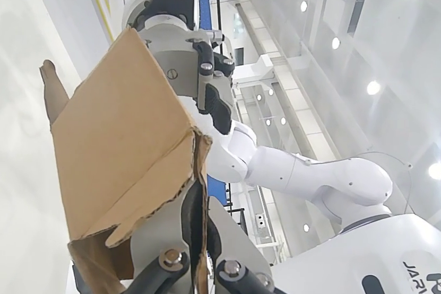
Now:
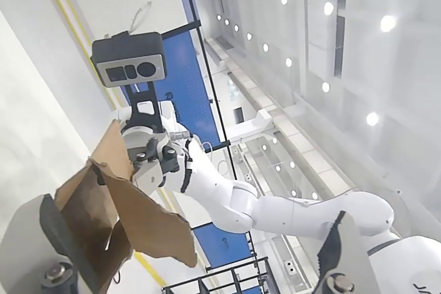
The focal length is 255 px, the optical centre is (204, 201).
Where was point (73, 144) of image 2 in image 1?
[51, 45]
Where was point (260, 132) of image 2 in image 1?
[258, 80]
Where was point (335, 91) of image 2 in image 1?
[344, 49]
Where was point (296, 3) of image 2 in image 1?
out of view
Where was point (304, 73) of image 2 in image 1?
[317, 22]
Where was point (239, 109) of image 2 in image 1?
[241, 50]
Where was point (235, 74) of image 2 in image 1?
[244, 8]
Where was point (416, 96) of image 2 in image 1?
[422, 73]
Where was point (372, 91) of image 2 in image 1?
[381, 58]
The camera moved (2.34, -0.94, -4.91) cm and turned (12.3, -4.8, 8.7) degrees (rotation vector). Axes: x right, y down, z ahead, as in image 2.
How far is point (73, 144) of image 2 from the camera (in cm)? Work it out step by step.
Match in image 1: (51, 45)
Lens distortion: too large to triangulate
Depth by eye ≈ 52.2 cm
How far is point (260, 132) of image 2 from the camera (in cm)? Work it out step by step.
Match in image 1: (258, 80)
Lens distortion: small
Without the rotation = (258, 80) rotated by (-12.3, 4.8, -8.7) degrees = (262, 132)
Disparity in x = 262 - 260 = 2 px, too small to triangulate
Depth by eye ≈ 681.5 cm
